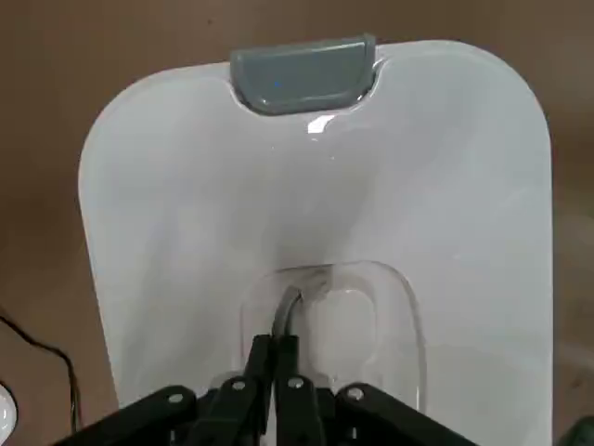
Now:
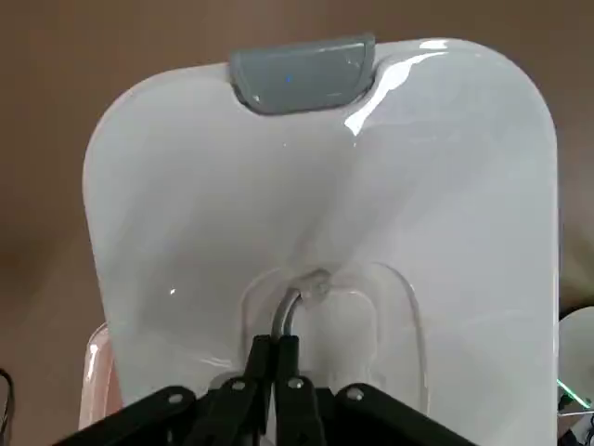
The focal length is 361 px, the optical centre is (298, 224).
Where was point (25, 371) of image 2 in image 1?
[81, 345]
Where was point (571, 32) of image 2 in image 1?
out of view
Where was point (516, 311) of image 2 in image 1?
out of view
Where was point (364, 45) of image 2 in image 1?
moved
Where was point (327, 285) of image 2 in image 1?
moved
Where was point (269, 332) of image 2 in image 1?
moved
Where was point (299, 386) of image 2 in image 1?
on the gripper
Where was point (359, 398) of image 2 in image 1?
on the gripper
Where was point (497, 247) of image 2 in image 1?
out of view
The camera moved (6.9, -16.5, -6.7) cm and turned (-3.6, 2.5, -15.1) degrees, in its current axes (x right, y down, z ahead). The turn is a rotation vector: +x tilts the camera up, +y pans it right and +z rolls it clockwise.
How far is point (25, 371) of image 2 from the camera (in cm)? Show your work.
Match in image 1: (81, 345)
Lens distortion: small
With the camera's turn undone = (81, 345) rotated by (3.6, -2.5, 15.1) degrees = (41, 260)
Shift in y = 260 - 371 = -111 px
Pixels from centre = 260 - 224 = 36 px
Depth = (focal length * move down - pixels from centre * move ahead) / shift = (361 * (-16.5) - 36 * (-6.7)) / (-111) = (-5956.5 - (-241.2)) / (-111) = -5715.3 / (-111) = 51.5 cm
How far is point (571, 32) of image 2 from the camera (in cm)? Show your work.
Match in image 1: out of view, so can't triangulate
Depth ≈ 42.7 cm
